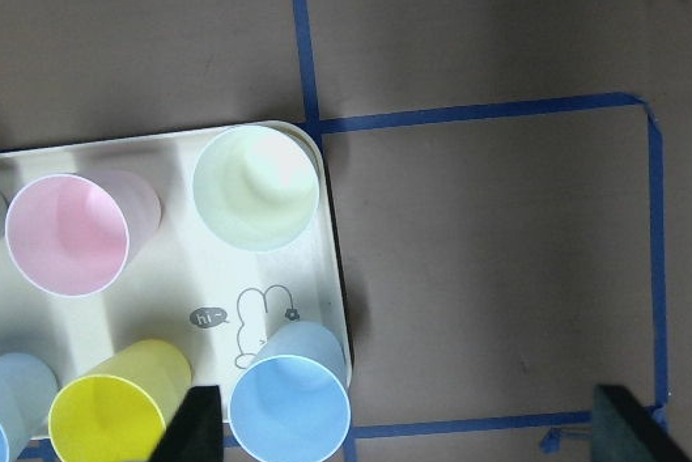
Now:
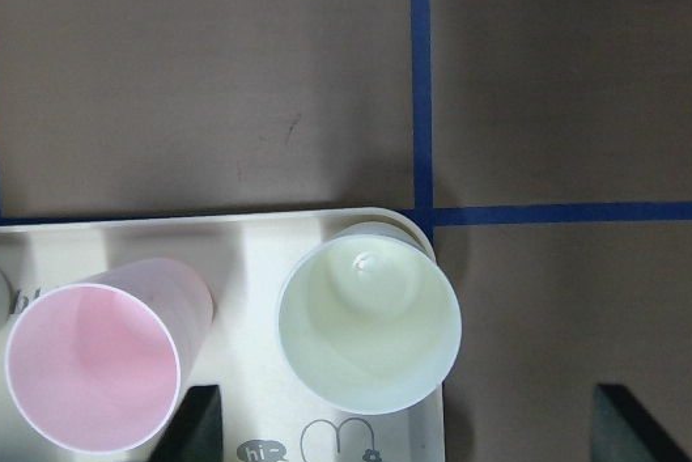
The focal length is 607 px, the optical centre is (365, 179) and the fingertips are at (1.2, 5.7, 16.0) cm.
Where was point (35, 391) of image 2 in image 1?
[30, 259]
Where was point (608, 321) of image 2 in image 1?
[460, 198]
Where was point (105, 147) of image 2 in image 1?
[69, 88]
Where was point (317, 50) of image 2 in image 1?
[221, 4]
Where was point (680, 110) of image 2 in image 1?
[496, 33]
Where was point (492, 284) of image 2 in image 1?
[369, 176]
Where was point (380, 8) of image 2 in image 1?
out of view
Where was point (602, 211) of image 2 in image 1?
[445, 114]
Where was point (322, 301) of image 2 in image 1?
[236, 189]
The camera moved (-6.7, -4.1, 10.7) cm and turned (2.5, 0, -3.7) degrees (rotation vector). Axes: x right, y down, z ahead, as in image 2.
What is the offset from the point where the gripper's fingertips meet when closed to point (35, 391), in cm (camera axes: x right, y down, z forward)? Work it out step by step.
Same point in image 1: (30, 259)
Lens distortion: small
Without the rotation = (30, 259) rotated by (-2.5, 0, 3.7) degrees = (23, 264)
Disparity in y = 264 − 391 = -127 px
Pixels from centre = 264 − 179 = 85 px
Depth = (focal length × move down − pixels from centre × move ahead) / disparity = (607 × (-4.1) − 85 × 10.7) / (-127) = (-2488.7 − 909.5) / (-127) = -3398.2 / (-127) = 26.8 cm
Right of the camera = (x − centre x) × depth / focal length = (35 − 365) × 26.8 / 607 = -14.6 cm
Down from the camera = (y − centre y) × depth / focal length = (391 − 179) × 26.8 / 607 = 9.4 cm
From the fingertips = (right, down, depth) − fingertips = (-14.6, 9.4, 26.8) − (1.2, 5.7, 16.0) = (-15.8, 3.7, 10.8) cm
Between the fingers? no
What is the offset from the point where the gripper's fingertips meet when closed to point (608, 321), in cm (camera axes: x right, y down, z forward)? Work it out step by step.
Same point in image 1: (460, 198)
Lens distortion: small
Without the rotation = (460, 198) rotated by (-2.5, 0, 3.7) degrees = (458, 231)
Disparity in x = 458 − 608 = -150 px
Pixels from centre = 458 − 365 = 93 px
Depth = (focal length × move right − pixels from centre × move ahead) / disparity = (607 × (-6.7) − 93 × 10.7) / (-150) = (-4066.9 − 995.1) / (-150) = -5062 / (-150) = 33.7 cm
Right of the camera = (x − centre x) × depth / focal length = (608 − 365) × 33.7 / 607 = 13.5 cm
Down from the camera = (y − centre y) × depth / focal length = (321 − 179) × 33.7 / 607 = 7.9 cm
From the fingertips = (right, down, depth) − fingertips = (13.5, 7.9, 33.7) − (1.2, 5.7, 16.0) = (12.3, 2.2, 17.7) cm
Between the fingers? no
